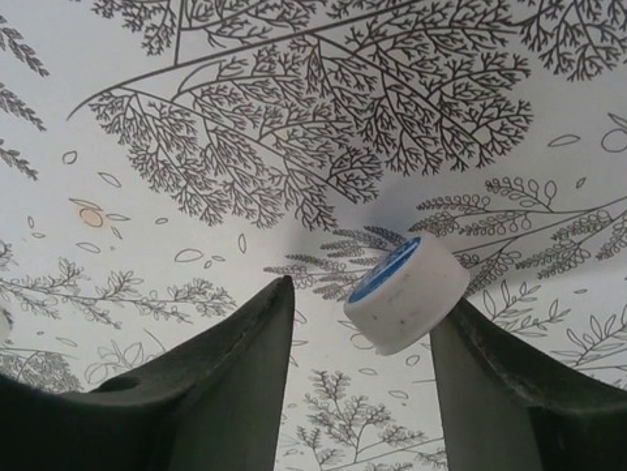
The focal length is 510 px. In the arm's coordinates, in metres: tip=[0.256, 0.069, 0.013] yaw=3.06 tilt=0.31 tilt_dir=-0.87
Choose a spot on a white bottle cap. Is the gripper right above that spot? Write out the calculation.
White bottle cap: at (416, 286)
Where the gripper would land: (362, 281)
Error right in the picture ~ 0.018 m
Error up in the picture ~ 0.025 m
Picture right, in the arm's axes = (cos(yaw), sin(yaw)) = (cos(3.06), sin(3.06)) = (-0.997, 0.082)
Picture up, in the arm's axes = (-sin(yaw), cos(yaw)) = (-0.082, -0.997)
Move = error right * picture right + error up * picture up = 0.018 * (-0.997, 0.082) + 0.025 * (-0.082, -0.997) = (-0.020, -0.023) m
Goal = tip + move = (0.256, 0.069) + (-0.020, -0.023) = (0.236, 0.046) m
Distance to move = sqrt((-0.020)**2 + (-0.023)**2) = 0.030 m
Lined up (within 0.02 m)? 0.030 >= 0.02, so no
